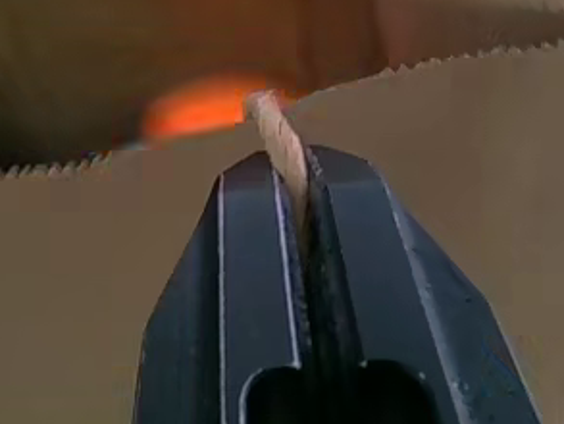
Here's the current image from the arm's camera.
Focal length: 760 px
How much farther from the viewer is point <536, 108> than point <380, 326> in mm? 62
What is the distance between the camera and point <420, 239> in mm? 73
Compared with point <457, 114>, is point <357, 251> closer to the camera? Yes.
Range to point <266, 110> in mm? 100
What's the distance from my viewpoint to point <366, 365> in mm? 63
